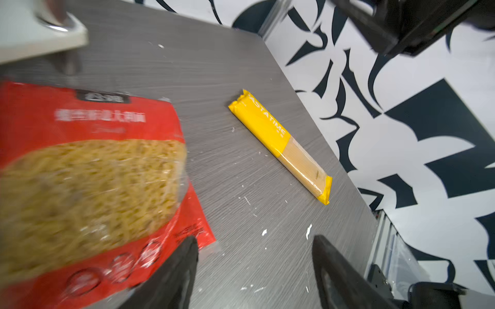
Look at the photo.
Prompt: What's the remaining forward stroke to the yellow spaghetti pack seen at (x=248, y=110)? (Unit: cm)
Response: Still 30.3 centimetres.

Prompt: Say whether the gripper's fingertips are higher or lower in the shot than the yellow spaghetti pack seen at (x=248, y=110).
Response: The gripper's fingertips are lower in the shot.

